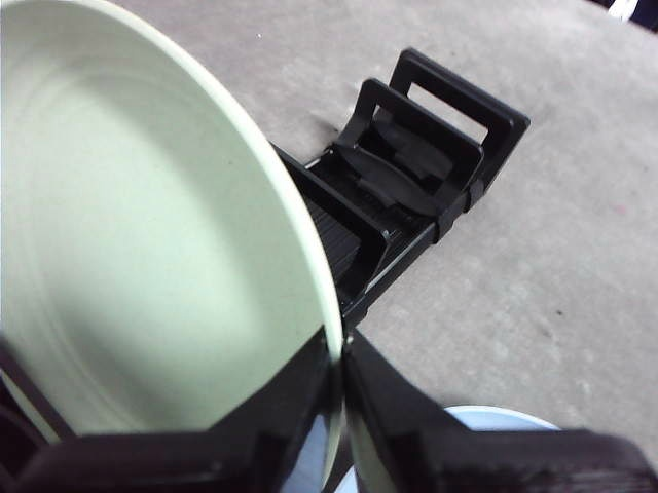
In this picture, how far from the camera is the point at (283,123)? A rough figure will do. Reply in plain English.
The estimated depth of the point at (283,123) from the camera is 42 cm.
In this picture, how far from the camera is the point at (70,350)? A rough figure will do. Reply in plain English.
The estimated depth of the point at (70,350) from the camera is 20 cm.
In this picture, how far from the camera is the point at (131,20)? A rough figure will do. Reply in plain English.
The estimated depth of the point at (131,20) from the camera is 13 cm.
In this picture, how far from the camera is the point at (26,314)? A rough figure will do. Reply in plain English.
The estimated depth of the point at (26,314) from the camera is 20 cm.
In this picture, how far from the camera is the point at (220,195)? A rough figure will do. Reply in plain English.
The estimated depth of the point at (220,195) from the camera is 15 cm.
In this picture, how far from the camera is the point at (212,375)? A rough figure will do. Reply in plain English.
The estimated depth of the point at (212,375) from the camera is 16 cm.
